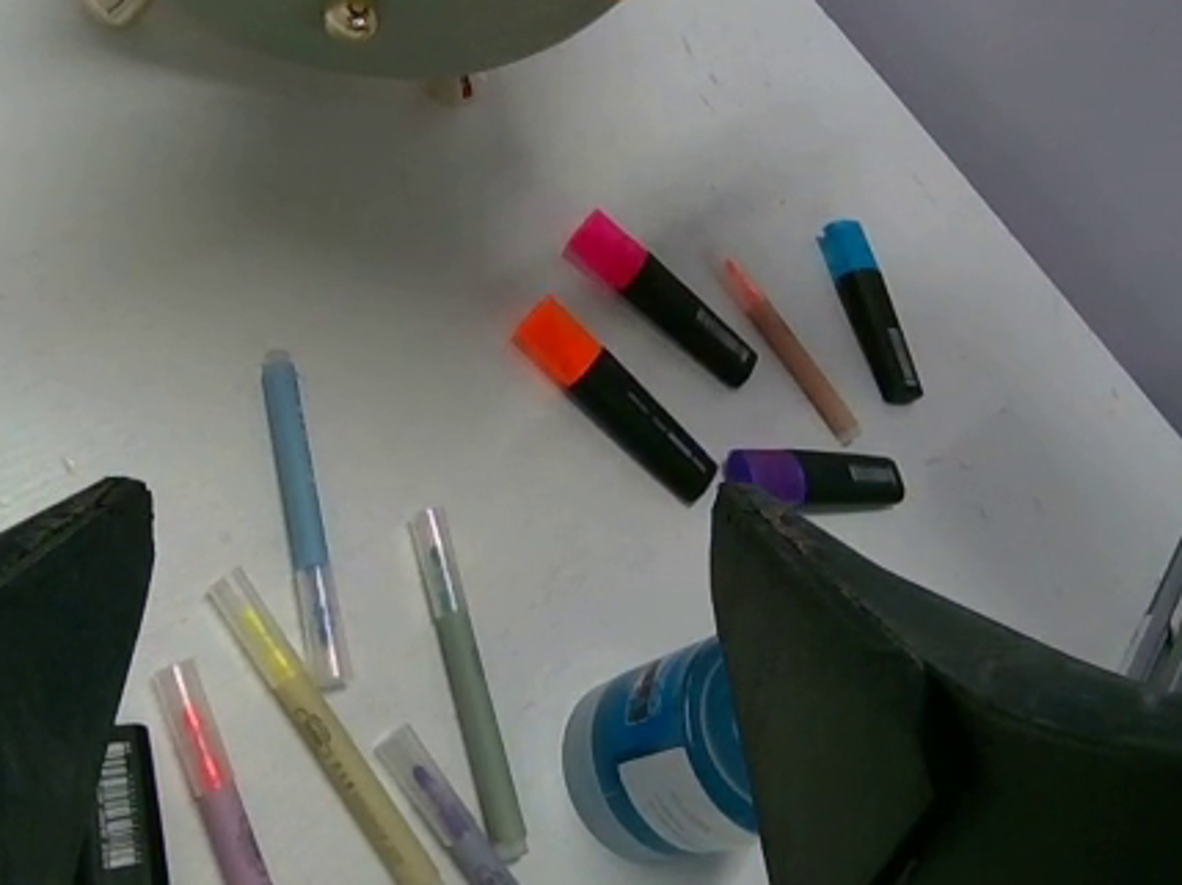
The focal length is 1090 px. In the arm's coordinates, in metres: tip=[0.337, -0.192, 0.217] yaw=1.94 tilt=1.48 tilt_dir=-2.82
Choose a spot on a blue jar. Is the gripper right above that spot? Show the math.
Blue jar: at (654, 745)
Where the gripper would land: (100, 796)
Gap right in the image ≈ 0.154 m
Gap up in the image ≈ 0.023 m
Image right, in the arm's axes = (cos(yaw), sin(yaw)) = (cos(1.94), sin(1.94)) = (-0.361, 0.933)
Image up, in the arm's axes = (-sin(yaw), cos(yaw)) = (-0.933, -0.361)
Move = gap right × image right + gap up × image up = 0.154 × (-0.361, 0.933) + 0.023 × (-0.933, -0.361) = (-0.077, 0.135) m
New position = tip + move = (0.337, -0.192) + (-0.077, 0.135) = (0.260, -0.057) m
Distance to move = √((-0.077)² + 0.135²) = 0.155 m
Lined up (within 0.02 m)? 0.155 ≥ 0.02, so no
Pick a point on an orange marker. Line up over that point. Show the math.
Orange marker: at (560, 346)
Where the gripper would land: (100, 796)
Gap right in the image ≈ 0.148 m
Gap up in the image ≈ 0.193 m
Image right, in the arm's axes = (cos(yaw), sin(yaw)) = (cos(1.94), sin(1.94)) = (-0.361, 0.933)
Image up, in the arm's axes = (-sin(yaw), cos(yaw)) = (-0.933, -0.361)
Move = gap right × image right + gap up × image up = 0.148 × (-0.361, 0.933) + 0.193 × (-0.933, -0.361) = (-0.233, 0.068) m
New position = tip + move = (0.337, -0.192) + (-0.233, 0.068) = (0.104, -0.124) m
Distance to move = √((-0.233)² + 0.068²) = 0.243 m
Already lined up (within 0.02 m)? 0.243 ≥ 0.02, so no
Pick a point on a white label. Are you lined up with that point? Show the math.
White label: at (670, 800)
Where the gripper would land: (100, 796)
Gap right in the image ≈ 0.162 m
Gap up in the image ≈ 0.008 m
Image right, in the arm's axes = (cos(yaw), sin(yaw)) = (cos(1.94), sin(1.94)) = (-0.361, 0.933)
Image up, in the arm's axes = (-sin(yaw), cos(yaw)) = (-0.933, -0.361)
Move = gap right × image right + gap up × image up = 0.162 × (-0.361, 0.933) + 0.008 × (-0.933, -0.361) = (-0.066, 0.148) m
New position = tip + move = (0.337, -0.192) + (-0.066, 0.148) = (0.271, -0.044) m
Distance to move = √((-0.066)² + 0.148²) = 0.162 m
Lined up (within 0.02 m)? 0.162 ≥ 0.02, so no
